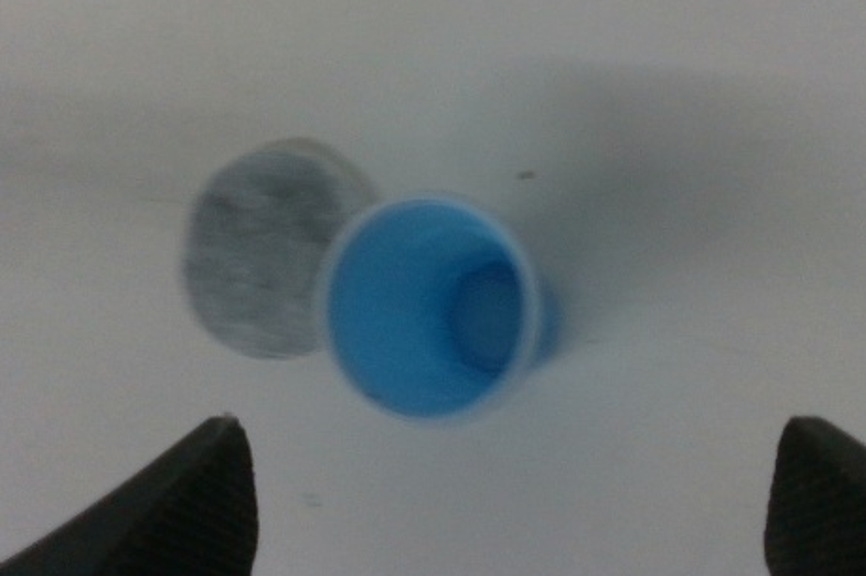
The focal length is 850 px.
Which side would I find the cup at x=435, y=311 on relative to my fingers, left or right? left
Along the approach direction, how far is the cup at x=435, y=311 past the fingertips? ~18.9 centimetres
